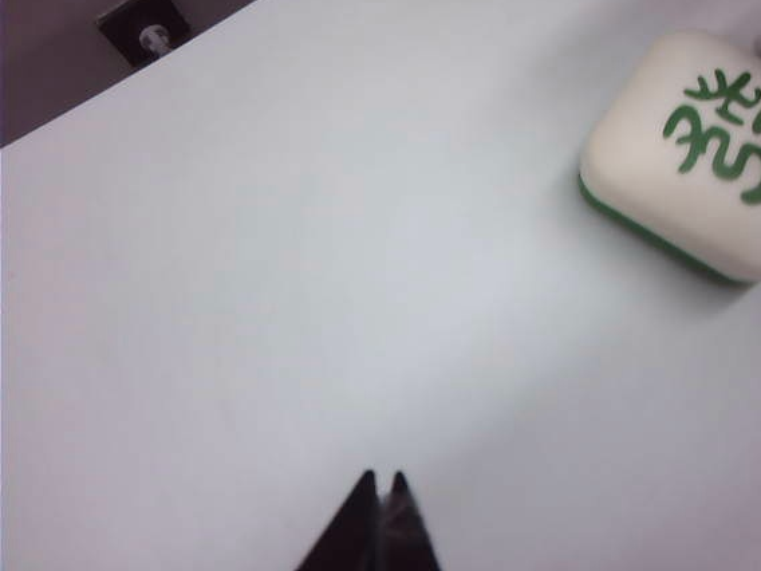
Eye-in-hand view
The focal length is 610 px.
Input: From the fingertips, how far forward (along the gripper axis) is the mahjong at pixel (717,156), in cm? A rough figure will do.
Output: 17 cm
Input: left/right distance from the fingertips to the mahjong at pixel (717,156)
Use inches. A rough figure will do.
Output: Right 5 in
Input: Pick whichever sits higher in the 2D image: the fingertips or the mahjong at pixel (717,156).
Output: The mahjong at pixel (717,156)
